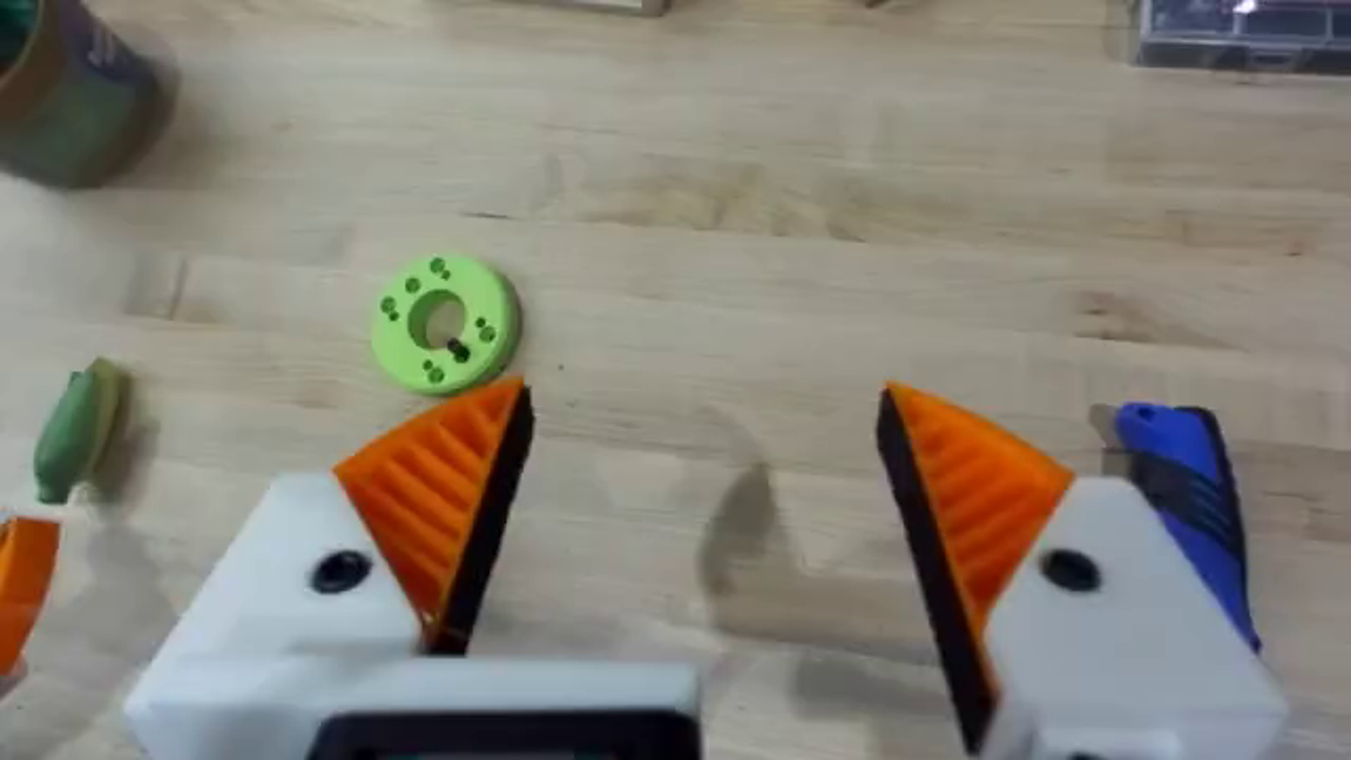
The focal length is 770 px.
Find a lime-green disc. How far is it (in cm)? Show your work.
Position in the image: (448, 368)
Edge pixels: (372, 325), (520, 325)
Size in the image = 520 - 372 = 148 px
Physical size ≈ 9.1 cm
Distance = focal length * physical size / size in the image = 770 * 9.1 / 148 = 47.3 cm
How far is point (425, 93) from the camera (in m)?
0.524
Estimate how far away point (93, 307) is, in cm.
52.9
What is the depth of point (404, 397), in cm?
47.3
